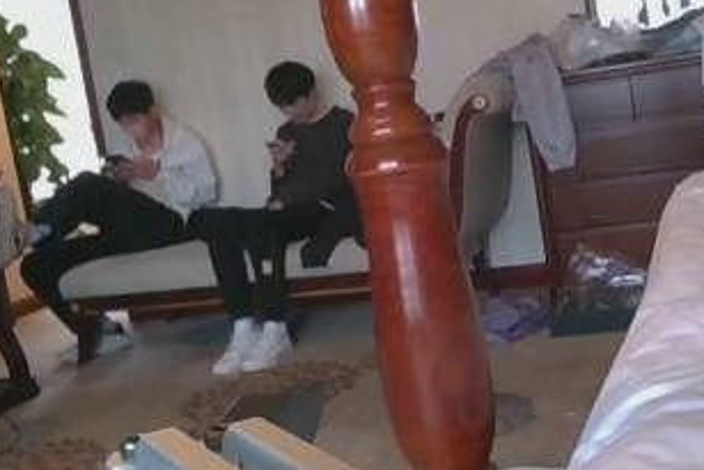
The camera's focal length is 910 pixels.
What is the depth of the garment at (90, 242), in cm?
357.0
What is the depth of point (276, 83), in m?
3.745
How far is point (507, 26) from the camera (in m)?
3.810
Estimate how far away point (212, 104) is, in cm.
420.8
